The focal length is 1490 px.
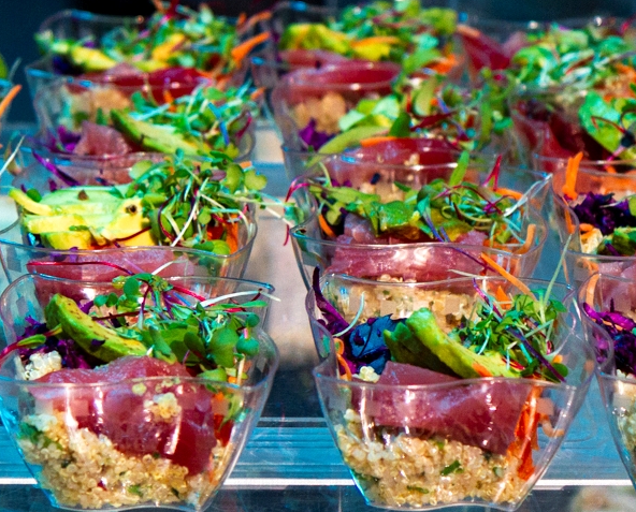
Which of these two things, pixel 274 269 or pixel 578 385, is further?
pixel 274 269

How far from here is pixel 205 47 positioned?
2.30 metres

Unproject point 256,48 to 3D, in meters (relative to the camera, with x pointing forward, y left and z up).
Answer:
(2.54, 0.10, 0.35)

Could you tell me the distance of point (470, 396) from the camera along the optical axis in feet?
4.47

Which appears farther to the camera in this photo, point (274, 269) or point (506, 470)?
point (274, 269)

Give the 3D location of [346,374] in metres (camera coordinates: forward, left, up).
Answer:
(1.43, -0.03, -0.11)

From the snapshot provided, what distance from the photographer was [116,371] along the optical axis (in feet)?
4.57

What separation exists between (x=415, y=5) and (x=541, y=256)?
70cm

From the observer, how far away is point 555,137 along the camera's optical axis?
2021 millimetres

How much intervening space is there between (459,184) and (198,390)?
1.76 feet

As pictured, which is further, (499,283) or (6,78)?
(6,78)

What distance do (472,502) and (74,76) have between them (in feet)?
3.56

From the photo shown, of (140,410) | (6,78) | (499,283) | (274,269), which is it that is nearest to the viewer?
(140,410)

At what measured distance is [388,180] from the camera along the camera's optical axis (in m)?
1.94

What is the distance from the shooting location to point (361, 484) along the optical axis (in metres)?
1.44

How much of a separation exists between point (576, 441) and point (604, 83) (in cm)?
76

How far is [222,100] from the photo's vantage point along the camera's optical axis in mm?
2095

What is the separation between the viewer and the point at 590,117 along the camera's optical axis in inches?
77.4

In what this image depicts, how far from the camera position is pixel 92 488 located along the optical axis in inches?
55.6

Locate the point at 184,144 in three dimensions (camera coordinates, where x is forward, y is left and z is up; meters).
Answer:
(1.94, 0.17, 0.14)

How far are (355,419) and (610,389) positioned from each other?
9.9 inches

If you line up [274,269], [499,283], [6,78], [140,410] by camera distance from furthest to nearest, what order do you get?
[6,78] > [274,269] > [499,283] > [140,410]

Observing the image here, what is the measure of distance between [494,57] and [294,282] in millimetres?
616
